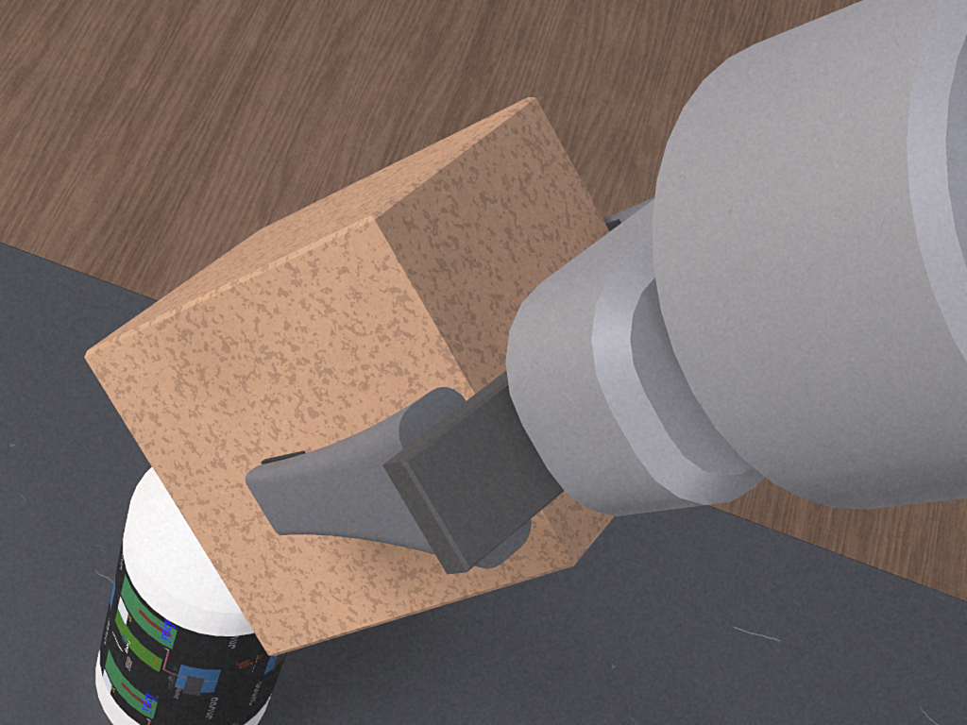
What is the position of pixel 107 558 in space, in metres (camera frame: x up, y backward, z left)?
(-0.071, -0.711, 0.135)

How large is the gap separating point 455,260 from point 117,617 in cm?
33.5

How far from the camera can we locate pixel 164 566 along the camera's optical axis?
0.591 metres

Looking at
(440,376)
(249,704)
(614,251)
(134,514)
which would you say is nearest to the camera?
(614,251)

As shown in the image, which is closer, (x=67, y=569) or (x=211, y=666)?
(x=211, y=666)

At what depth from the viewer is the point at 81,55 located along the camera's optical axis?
1.944 m

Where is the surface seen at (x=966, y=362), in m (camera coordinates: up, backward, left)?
(0.000, -0.222, -0.054)

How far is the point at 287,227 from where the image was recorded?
0.380 m

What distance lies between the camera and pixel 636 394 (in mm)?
258

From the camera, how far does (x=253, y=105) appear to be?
6.440 ft

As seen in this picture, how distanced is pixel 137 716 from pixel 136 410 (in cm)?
31.8

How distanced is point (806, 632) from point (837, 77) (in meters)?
0.558

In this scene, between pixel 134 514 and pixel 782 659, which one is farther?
pixel 782 659

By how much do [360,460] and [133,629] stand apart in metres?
0.352

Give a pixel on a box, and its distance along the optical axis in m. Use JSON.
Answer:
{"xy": [349, 360], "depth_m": 0.335}

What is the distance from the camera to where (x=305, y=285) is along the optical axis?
0.333 m

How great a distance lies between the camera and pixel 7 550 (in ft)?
2.307

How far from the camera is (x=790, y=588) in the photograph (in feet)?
2.558
